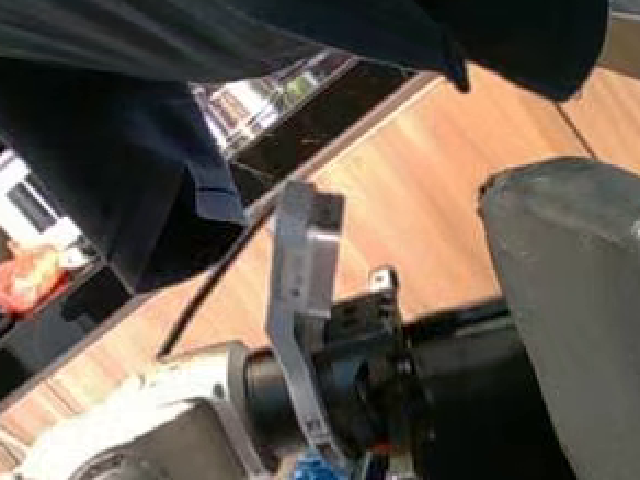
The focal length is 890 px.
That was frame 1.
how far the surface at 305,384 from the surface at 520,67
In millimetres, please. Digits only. 151
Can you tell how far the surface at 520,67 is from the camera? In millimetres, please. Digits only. 360
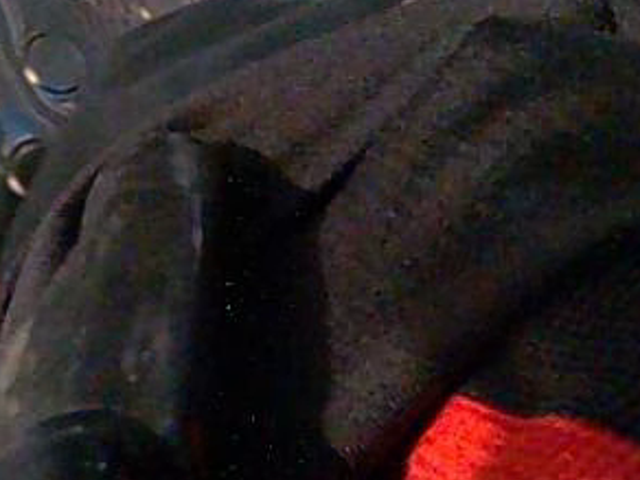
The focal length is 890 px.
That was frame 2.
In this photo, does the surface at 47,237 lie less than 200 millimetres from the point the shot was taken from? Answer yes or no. Yes
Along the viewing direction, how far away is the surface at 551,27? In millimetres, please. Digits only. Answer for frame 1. 358
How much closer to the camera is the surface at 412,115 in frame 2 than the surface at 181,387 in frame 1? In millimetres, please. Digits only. 260
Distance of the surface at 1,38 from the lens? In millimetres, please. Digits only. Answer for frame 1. 490
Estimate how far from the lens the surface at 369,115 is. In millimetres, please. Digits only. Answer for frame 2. 91
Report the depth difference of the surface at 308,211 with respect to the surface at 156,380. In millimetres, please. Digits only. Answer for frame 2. 26
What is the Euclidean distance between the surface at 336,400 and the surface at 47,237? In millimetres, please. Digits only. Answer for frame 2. 30
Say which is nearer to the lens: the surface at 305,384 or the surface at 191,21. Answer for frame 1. surface at 305,384
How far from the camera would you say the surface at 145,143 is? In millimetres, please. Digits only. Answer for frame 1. 612
